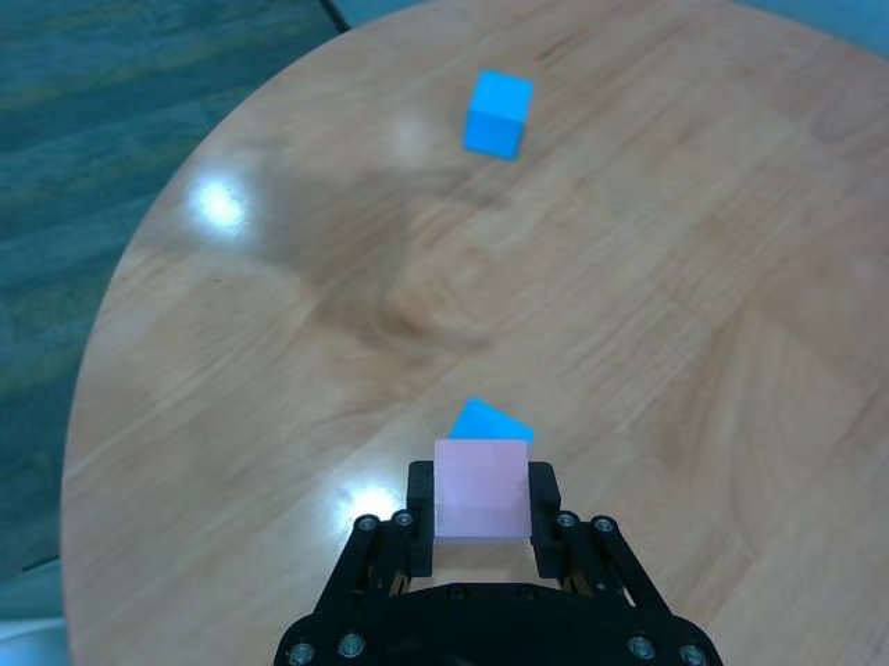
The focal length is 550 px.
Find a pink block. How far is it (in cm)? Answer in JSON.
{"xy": [482, 498], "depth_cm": 15.5}
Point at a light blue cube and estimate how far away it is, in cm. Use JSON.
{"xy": [502, 97], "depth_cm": 29.2}
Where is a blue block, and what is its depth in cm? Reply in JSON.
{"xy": [479, 422], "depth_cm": 21.7}
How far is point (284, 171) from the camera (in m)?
0.297
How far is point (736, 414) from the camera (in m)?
0.260
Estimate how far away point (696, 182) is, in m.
0.318
